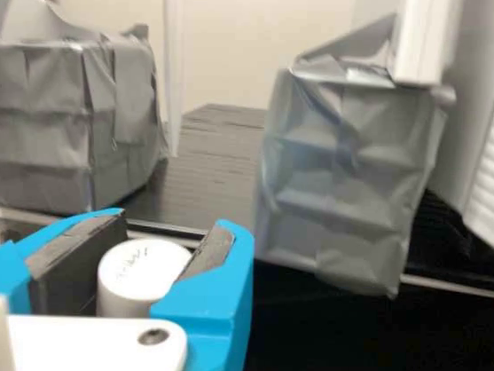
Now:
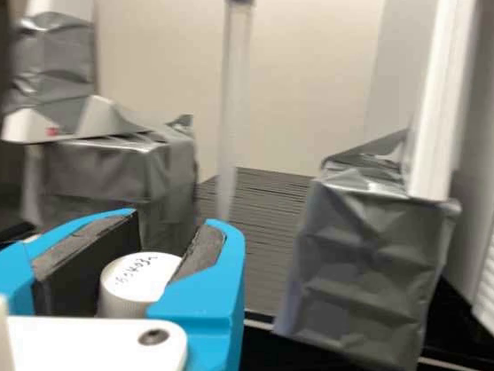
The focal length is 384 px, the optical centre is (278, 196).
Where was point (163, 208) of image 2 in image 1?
[114, 124]
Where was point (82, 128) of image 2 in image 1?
[6, 25]
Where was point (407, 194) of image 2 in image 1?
[392, 80]
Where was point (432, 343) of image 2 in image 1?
[416, 259]
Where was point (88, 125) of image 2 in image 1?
[14, 23]
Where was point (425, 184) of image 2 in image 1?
[414, 62]
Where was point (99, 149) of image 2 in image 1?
[26, 48]
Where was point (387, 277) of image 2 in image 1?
[367, 184]
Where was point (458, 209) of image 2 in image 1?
[452, 97]
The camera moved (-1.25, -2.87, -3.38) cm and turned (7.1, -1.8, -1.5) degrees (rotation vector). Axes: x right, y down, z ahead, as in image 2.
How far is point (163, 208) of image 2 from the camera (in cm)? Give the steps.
Match in image 1: (114, 124)
Lens distortion: small
With the camera's turn undone = (114, 124) rotated by (-7.1, 1.8, 1.5) degrees = (132, 169)
Shift in y = 169 − 208 = -39 px
Pixels from centre = 169 − 196 = -27 px
Depth = (focal length × move down − pixels from centre × move ahead) / shift = (384 × (-2.87) − (-27) × (-3.38)) / (-39) = (-1102.08 − 91.26) / (-39) = -1193.34 / (-39) = 30.6 cm
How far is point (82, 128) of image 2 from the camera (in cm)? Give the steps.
Match in image 1: (6, 25)
Lens distortion: too large to triangulate
Depth by eye ≈ 30.5 cm
